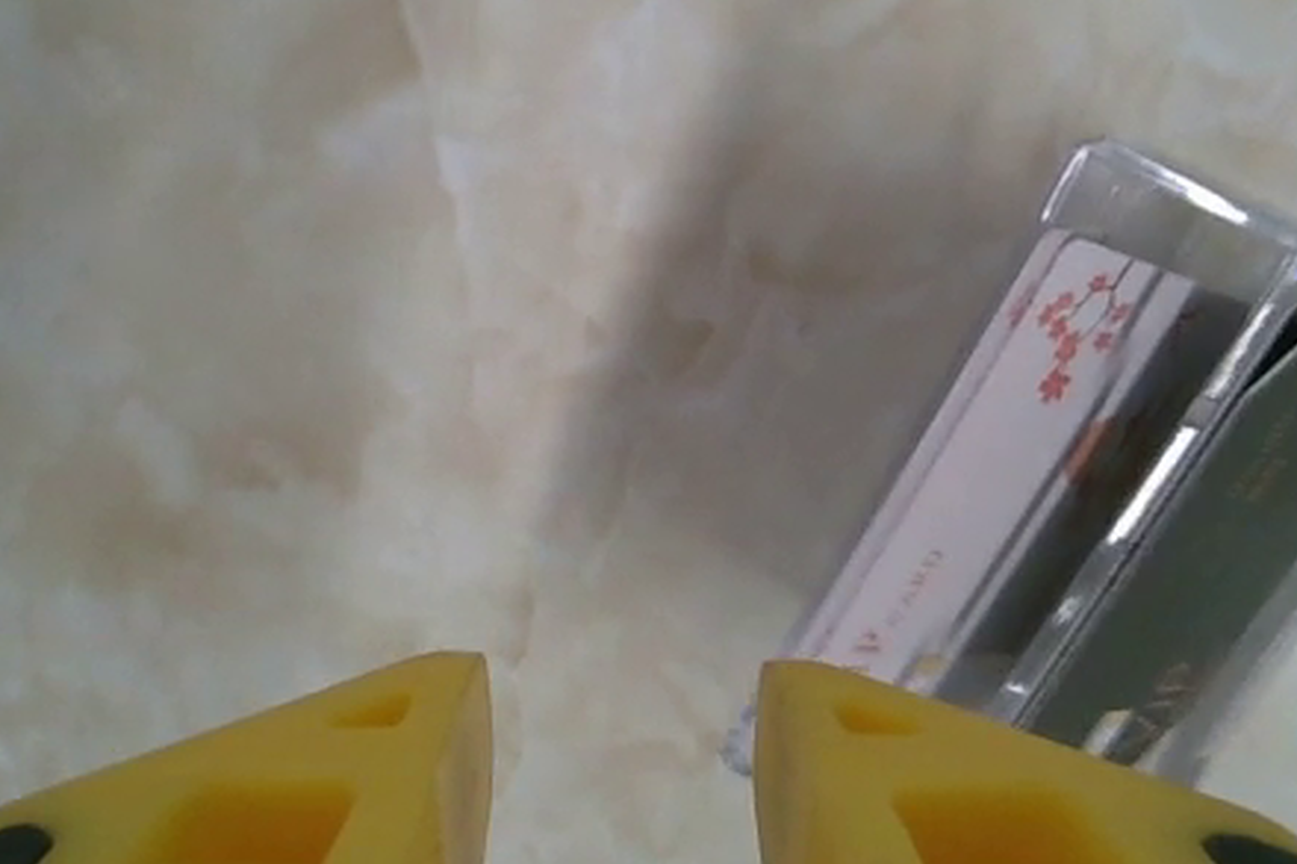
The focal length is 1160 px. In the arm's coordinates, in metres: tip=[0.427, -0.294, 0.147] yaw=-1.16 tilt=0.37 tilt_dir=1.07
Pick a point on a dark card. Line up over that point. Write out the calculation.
Dark card: at (1268, 473)
Spot straight below the gripper: (780, 360)
Gap right in the picture ≈ 0.074 m
Gap up in the picture ≈ -0.004 m
Picture right, in the arm's axes = (cos(yaw), sin(yaw)) = (cos(-1.16), sin(-1.16)) = (0.399, -0.917)
Picture up, in the arm's axes = (-sin(yaw), cos(yaw)) = (0.917, 0.399)
Move = gap right × picture right + gap up × picture up = 0.074 × (0.399, -0.917) + (-0.004) × (0.917, 0.399) = (0.026, -0.069) m
New position = tip + move = (0.427, -0.294) + (0.026, -0.069) = (0.453, -0.363) m
Length of the move = √(0.026² + (-0.069)²) = 0.074 m
Lined up already (within 0.02 m)? 0.074 ≥ 0.02, so no
